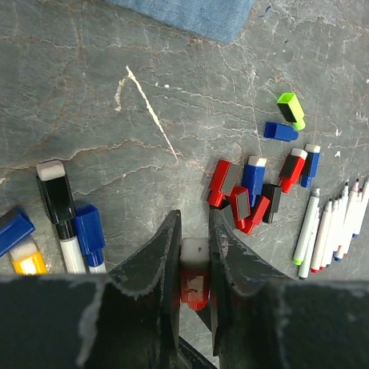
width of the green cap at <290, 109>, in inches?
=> 0.6 in
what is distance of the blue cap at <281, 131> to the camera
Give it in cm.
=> 25.0 cm
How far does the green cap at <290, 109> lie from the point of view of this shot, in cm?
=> 25.2 cm
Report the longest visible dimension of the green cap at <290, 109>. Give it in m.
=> 0.036 m
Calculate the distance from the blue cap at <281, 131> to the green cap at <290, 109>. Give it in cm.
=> 2.0 cm
